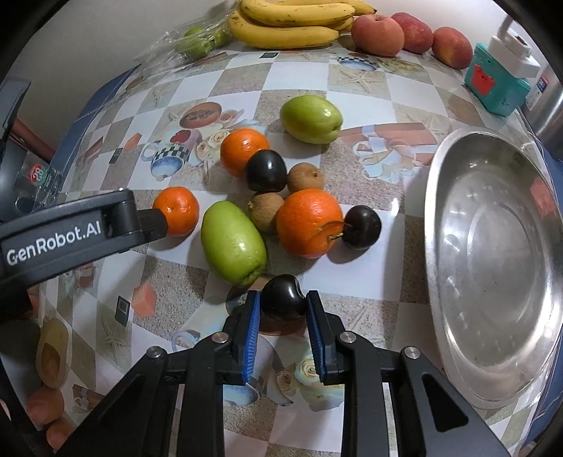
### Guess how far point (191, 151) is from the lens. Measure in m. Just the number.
0.184

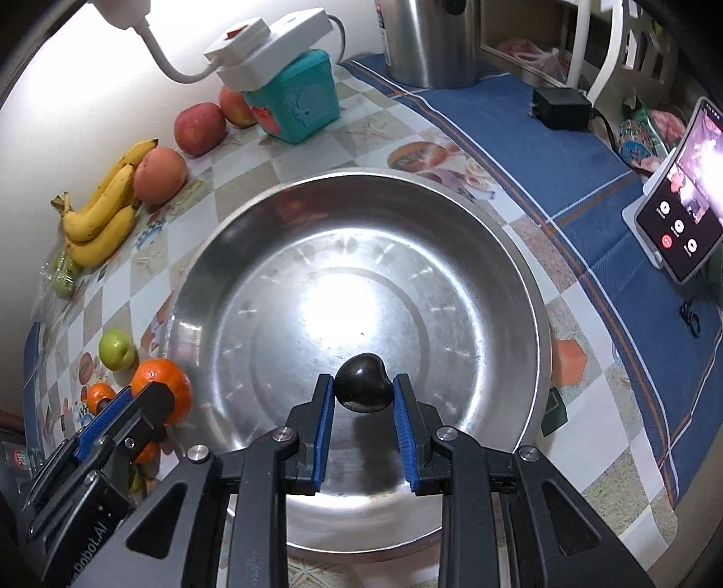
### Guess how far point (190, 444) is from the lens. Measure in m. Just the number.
0.138

